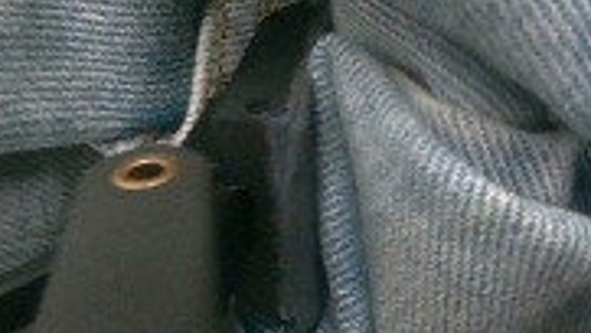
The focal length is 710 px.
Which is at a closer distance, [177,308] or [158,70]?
[177,308]

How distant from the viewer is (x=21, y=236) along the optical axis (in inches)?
3.89

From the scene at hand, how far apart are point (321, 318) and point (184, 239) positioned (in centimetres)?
2.5

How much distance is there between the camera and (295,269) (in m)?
0.080

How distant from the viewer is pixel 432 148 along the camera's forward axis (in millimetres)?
70

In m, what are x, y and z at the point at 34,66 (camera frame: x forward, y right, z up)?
(0.089, -0.030, 0.012)

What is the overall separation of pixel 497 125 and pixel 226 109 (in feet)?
0.092

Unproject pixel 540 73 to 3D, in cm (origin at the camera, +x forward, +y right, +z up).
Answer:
(6.3, 2.3, 0.9)

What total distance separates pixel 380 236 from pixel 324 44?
0.074 ft

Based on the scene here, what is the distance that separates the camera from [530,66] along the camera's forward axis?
0.063 meters

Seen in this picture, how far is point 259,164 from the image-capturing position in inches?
2.94

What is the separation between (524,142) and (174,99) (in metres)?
0.044

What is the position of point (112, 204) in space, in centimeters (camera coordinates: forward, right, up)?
(7.2, -1.7, -0.3)

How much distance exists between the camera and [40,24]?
0.290ft

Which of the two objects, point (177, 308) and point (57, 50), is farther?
point (57, 50)

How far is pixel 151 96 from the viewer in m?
0.090

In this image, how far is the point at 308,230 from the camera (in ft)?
0.264

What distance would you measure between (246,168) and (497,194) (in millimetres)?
26

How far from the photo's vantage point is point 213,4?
0.289 ft
